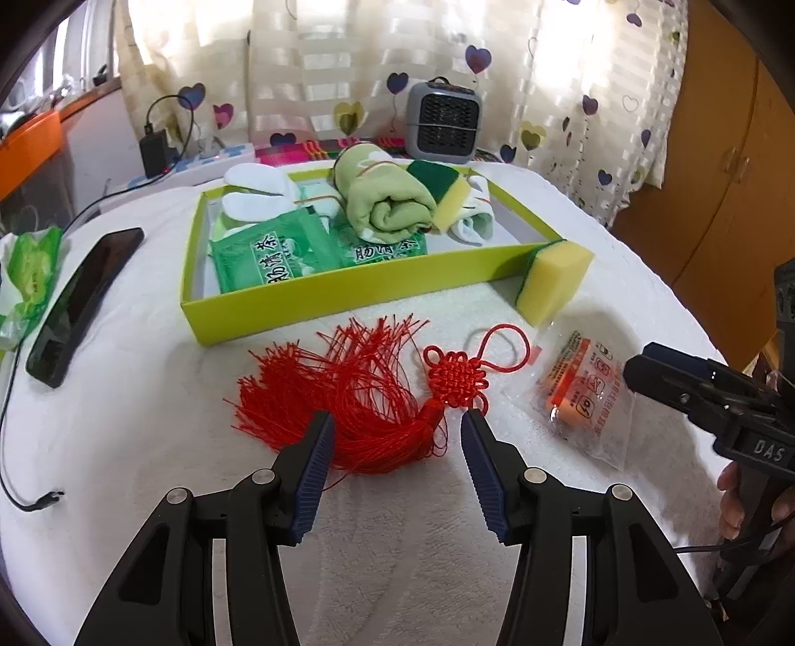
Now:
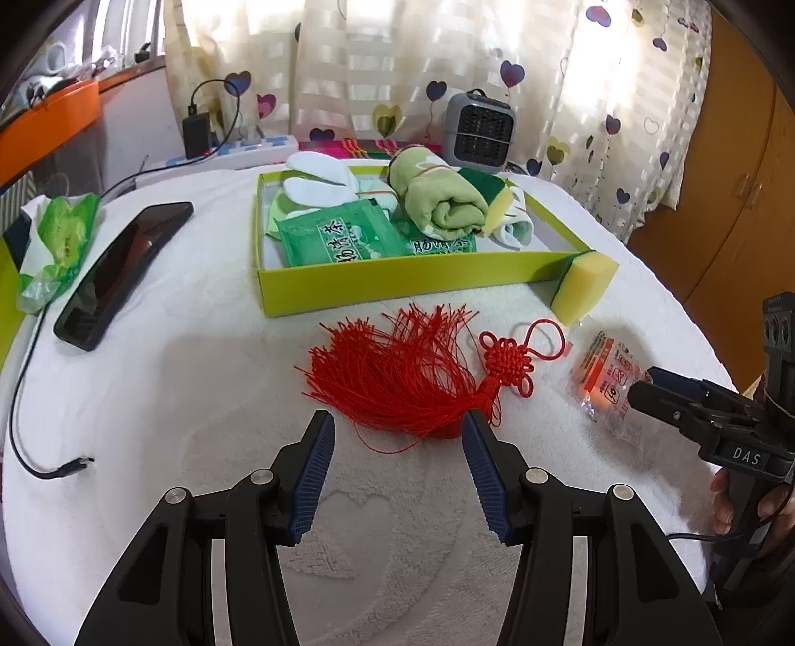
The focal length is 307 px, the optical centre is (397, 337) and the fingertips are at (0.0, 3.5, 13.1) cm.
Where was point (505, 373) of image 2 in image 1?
[452, 394]
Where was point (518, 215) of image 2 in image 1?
[479, 207]
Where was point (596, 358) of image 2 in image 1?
[568, 364]
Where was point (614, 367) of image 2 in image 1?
[590, 374]
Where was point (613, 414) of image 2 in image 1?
[587, 430]
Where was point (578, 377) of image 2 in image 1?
[545, 390]
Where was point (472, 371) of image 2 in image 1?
[415, 392]
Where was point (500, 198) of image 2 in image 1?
[454, 190]
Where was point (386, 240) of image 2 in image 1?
[321, 252]
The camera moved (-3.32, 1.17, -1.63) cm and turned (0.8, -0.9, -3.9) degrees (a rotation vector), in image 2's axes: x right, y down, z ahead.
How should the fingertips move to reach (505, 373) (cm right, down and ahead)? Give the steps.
Match in image 1: (452, 394)
Lens distortion: too large to triangulate
Estimated depth ≈ 16.5 cm
Right of the camera ≈ 6.1 cm
Down from the camera ≈ 2.0 cm
Offset = (right, down, depth) - fingertips = (6.1, 2.0, 16.5) - (0.0, 3.5, 13.1) = (6.1, -1.5, 3.4) cm
Between the fingers? no
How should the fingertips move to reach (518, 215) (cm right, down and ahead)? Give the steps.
Match in image 1: (479, 207)
Lens distortion: too large to triangulate
Estimated depth ≈ 24.8 cm
Right of the camera ≈ 11.1 cm
Down from the camera ≈ -11.1 cm
Offset = (right, down, depth) - fingertips = (11.1, -11.1, 24.8) - (0.0, 3.5, 13.1) = (11.1, -14.6, 11.7) cm
Between the fingers? no
